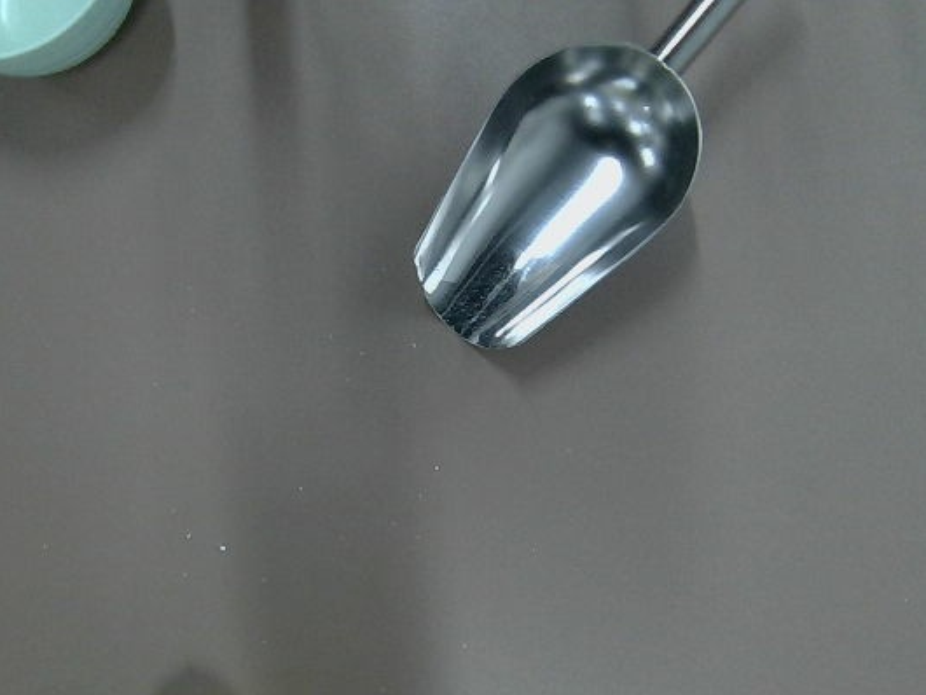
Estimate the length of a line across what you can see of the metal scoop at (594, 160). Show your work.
Actual size ≈ 9.6 cm
Opposite edges: (515, 81), (660, 226)
Size in the image = √((660 − 515)² + (226 − 81)²) = 205 px
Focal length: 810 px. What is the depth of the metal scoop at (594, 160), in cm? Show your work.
Depth = focal length × actual size ÷ size in the image = 810 × 9.6 ÷ 205 = 37.9 cm
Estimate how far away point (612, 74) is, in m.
0.373
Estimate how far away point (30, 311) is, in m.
0.452
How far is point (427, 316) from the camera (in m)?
0.415
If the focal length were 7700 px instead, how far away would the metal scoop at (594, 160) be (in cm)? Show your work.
Depth = focal length × actual size ÷ size in the image = 7700 × 9.6 ÷ 205 = 360.6 cm
